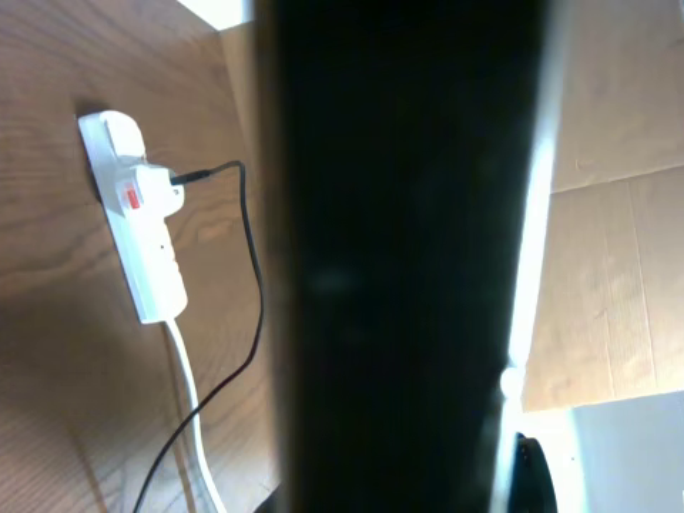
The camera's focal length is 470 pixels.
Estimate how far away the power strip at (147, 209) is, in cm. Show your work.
Physical span: about 20.2 cm
Edge pixels: (116, 112), (180, 313)
Apparent span = sqrt((180 - 116)^2 + (313 - 112)^2) = 211 px
Depth = focal length * physical span / apparent span = 470 * 20.2 / 211 = 45.0 cm
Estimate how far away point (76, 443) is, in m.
0.347
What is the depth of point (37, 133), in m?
0.369
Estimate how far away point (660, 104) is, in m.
0.754
